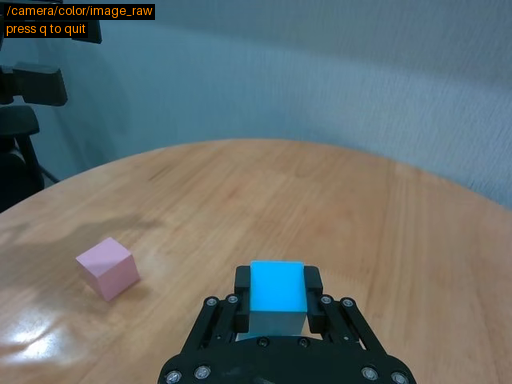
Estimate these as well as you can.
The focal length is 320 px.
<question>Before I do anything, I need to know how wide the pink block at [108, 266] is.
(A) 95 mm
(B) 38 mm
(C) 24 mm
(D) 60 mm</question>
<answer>B</answer>
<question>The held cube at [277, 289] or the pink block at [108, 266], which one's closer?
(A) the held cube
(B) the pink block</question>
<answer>A</answer>
